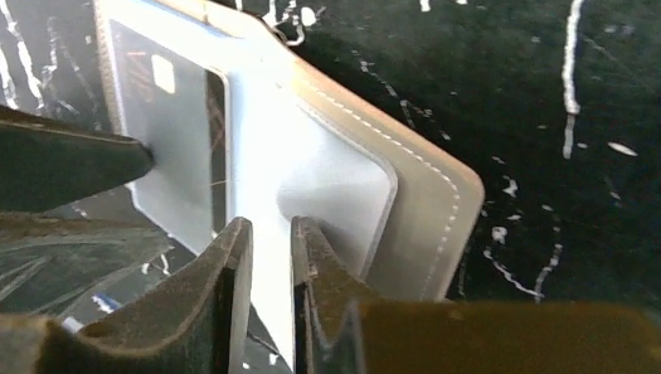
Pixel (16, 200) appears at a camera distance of nineteen centimetres.
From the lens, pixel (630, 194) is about eleven centimetres away.
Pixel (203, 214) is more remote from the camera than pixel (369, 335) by fifteen centimetres.
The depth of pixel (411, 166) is thirteen centimetres.
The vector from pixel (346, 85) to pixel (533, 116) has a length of five centimetres.
